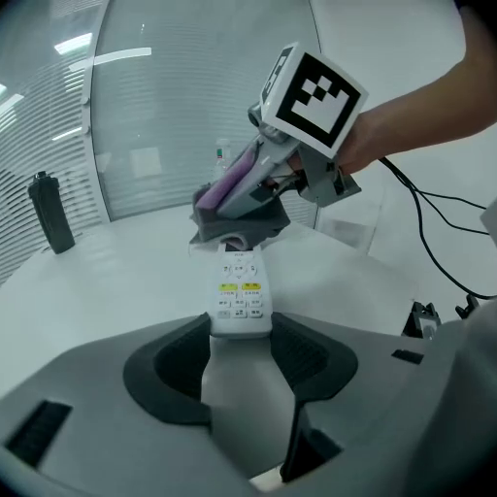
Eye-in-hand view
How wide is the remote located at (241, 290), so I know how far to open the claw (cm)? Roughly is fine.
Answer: Probably around 4 centimetres.
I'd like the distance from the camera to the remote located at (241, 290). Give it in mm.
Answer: 109 millimetres.
